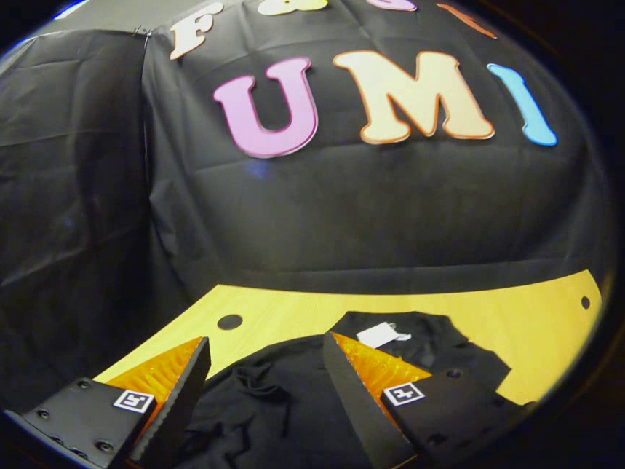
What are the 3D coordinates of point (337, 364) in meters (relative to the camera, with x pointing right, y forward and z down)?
(0.018, 0.117, 0.081)

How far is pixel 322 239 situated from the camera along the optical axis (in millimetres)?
622

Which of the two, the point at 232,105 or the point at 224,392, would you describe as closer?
the point at 224,392

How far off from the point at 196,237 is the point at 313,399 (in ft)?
2.062

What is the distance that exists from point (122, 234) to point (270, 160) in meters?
0.493

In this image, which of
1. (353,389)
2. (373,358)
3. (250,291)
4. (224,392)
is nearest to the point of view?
(353,389)

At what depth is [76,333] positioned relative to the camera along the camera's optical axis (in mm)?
326

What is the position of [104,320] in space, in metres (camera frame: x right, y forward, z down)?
(-0.557, 0.429, 0.258)

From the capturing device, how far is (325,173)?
0.574 m

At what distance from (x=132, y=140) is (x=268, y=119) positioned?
1.509 ft

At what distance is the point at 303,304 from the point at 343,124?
0.469 m

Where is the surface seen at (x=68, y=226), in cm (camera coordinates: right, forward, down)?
(-58.9, 36.1, -4.7)

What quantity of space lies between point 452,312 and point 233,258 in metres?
0.603

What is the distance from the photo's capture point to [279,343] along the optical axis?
1.039 ft

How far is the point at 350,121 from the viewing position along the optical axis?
51.8cm

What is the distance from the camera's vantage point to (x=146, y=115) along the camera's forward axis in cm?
59.8

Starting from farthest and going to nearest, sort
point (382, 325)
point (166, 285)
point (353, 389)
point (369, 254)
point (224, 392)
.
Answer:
point (166, 285) > point (369, 254) > point (382, 325) > point (224, 392) > point (353, 389)

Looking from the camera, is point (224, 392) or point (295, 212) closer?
point (224, 392)

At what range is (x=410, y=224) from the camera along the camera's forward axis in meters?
0.556

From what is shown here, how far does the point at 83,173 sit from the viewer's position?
1.343 ft

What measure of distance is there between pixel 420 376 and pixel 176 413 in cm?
11.1

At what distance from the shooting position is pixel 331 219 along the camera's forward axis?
1.977ft

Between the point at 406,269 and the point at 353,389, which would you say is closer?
the point at 353,389
